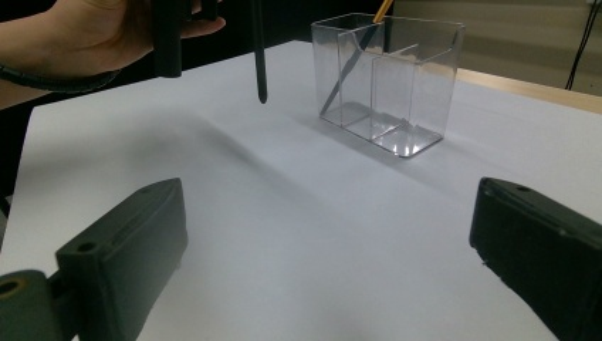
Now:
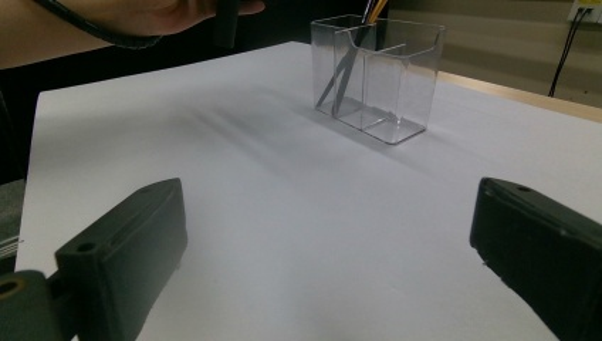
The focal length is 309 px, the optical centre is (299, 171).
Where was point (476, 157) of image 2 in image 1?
[502, 169]
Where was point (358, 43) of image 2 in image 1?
[364, 45]
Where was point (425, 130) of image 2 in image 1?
[442, 139]
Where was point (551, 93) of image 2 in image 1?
[569, 84]
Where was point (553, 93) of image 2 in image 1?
[570, 84]
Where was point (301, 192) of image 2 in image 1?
[305, 219]
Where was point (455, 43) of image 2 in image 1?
[464, 33]
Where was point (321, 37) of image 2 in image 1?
[323, 40]
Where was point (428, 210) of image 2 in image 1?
[451, 240]
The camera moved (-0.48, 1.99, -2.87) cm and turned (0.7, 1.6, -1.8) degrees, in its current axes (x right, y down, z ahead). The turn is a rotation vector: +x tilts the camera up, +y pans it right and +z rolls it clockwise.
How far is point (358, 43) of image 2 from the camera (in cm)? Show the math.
Same point in image 1: (364, 45)
Lens distortion: small
With the camera's turn undone = (364, 45) rotated by (-0.7, -1.6, 1.8) degrees = (359, 52)
Parallax in y = 52 − 43 = 9 px, too small to triangulate
Depth ≈ 32.7 cm
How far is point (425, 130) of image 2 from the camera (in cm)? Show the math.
Same point in image 1: (442, 139)
Lens distortion: small
With the camera's turn undone = (442, 139) rotated by (-0.7, -1.6, 1.8) degrees = (432, 147)
Parallax in y = 147 − 130 = 17 px
Pixels from centre = 147 − 171 = -24 px
Depth = (focal length × move down − pixels from centre × move ahead) / parallax = (309 × 1.99 − (-24) × (-2.87)) / 17 = (614.91 − 68.88) / 17 = 546.03 / 17 = 32.1 cm
